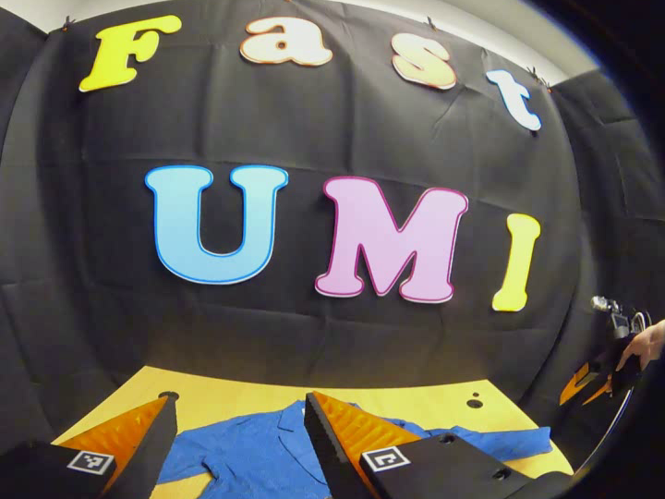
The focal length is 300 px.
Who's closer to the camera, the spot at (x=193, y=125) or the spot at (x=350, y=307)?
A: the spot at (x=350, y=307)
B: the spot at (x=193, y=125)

B: the spot at (x=193, y=125)

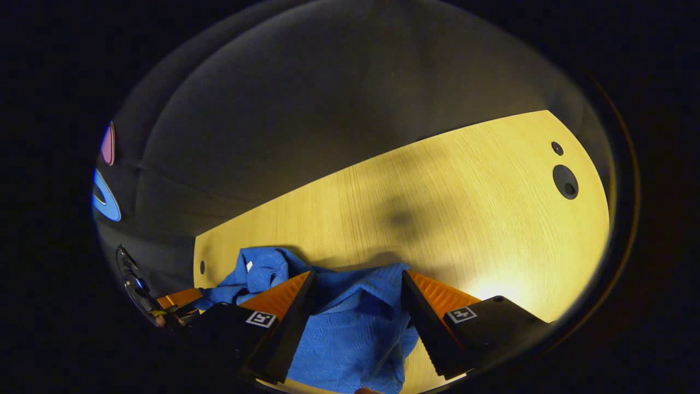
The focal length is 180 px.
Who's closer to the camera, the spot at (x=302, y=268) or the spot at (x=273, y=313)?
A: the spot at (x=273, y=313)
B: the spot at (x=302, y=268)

A: the spot at (x=273, y=313)

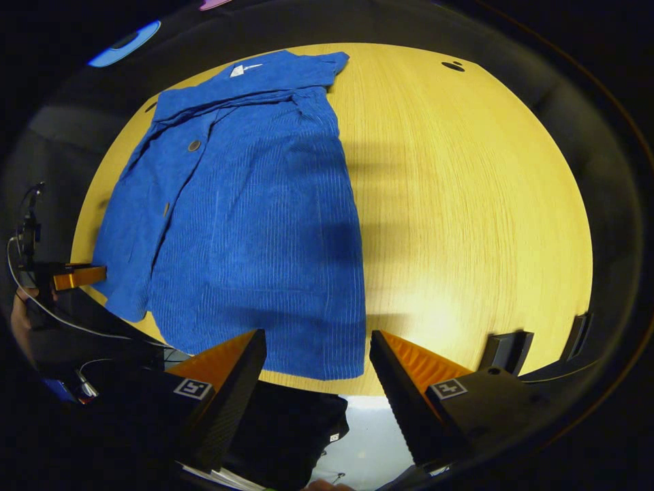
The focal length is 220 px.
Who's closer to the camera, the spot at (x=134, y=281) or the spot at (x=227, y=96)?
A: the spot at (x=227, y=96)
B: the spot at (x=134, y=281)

B: the spot at (x=134, y=281)

